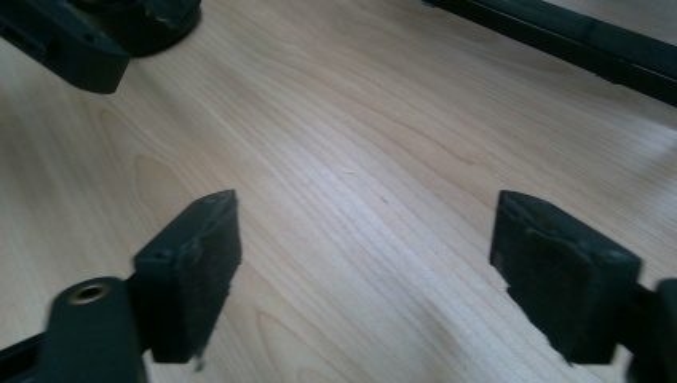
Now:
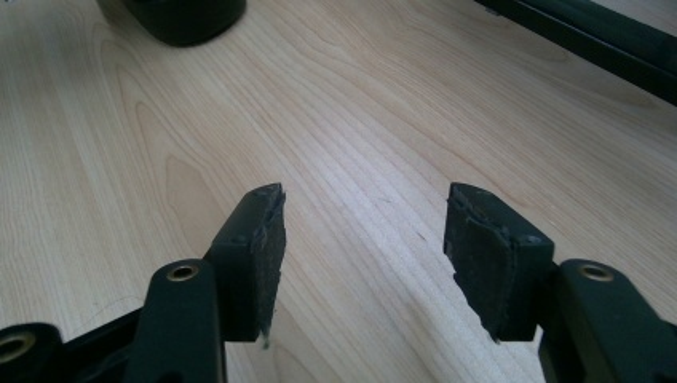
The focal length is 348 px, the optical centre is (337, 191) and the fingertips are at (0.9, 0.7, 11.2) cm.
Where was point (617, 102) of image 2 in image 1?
[541, 71]
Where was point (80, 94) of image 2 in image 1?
[40, 108]
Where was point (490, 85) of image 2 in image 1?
[433, 65]
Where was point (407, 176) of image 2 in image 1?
[374, 155]
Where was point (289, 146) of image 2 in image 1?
[255, 135]
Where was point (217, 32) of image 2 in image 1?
[175, 40]
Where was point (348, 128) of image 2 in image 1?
[308, 114]
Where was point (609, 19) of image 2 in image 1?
[532, 5]
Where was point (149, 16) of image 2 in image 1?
[110, 31]
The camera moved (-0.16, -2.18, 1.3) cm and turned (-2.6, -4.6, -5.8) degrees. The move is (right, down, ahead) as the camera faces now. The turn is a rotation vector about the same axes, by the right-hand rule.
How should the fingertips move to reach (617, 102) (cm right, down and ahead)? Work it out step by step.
Match in image 1: (541, 71)
Lens distortion: small
Without the rotation = (541, 71) rotated by (2.6, 4.6, 5.8) degrees = (597, 70)
Disparity in y = 70 − 102 = -32 px
Pixels from centre = 70 − 191 = -121 px
Depth = (focal length × move down − pixels from centre × move ahead) / disparity = (348 × (-2.18) − (-121) × 1.3) / (-32) = (-758.64 − (-157.3)) / (-32) = -601.34 / (-32) = 18.8 cm
Right of the camera ≈ 15.3 cm
Down from the camera ≈ -4.8 cm
From the fingertips = (right, down, depth) − fingertips = (15.3, -4.8, 18.8) − (0.9, 0.7, 11.2) = (14.4, -5.5, 7.6) cm
Between the fingers? no
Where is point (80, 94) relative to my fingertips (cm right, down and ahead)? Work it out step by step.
Match in image 1: (40, 108)
Lens distortion: small
Without the rotation = (40, 108) rotated by (2.6, 4.6, 5.8) degrees = (92, 70)
Disparity in y = 70 − 94 = -24 px
Pixels from centre = 70 − 191 = -121 px
Depth = (focal length × move down − pixels from centre × move ahead) / disparity = (348 × (-2.18) − (-121) × 1.3) / (-24) = (-758.64 − (-157.3)) / (-24) = -601.34 / (-24) = 25.1 cm
Right of the camera ≈ -18.7 cm
Down from the camera ≈ -7.0 cm
From the fingertips = (right, down, depth) − fingertips = (-18.7, -7.0, 25.1) − (0.9, 0.7, 11.2) = (-19.6, -7.7, 13.9) cm
Between the fingers? no
